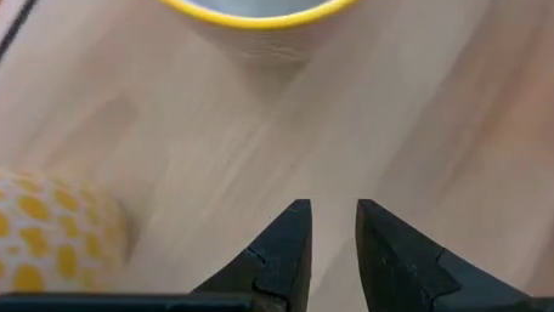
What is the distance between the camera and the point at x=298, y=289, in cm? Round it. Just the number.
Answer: 6
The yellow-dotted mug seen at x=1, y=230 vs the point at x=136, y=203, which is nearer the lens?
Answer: yellow-dotted mug seen at x=1, y=230
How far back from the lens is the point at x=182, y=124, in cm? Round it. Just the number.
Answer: 20
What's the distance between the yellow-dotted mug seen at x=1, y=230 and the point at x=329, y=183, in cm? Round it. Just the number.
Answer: 14
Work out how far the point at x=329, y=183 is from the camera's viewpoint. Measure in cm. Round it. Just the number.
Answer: 20
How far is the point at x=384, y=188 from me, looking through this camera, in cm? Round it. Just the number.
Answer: 24
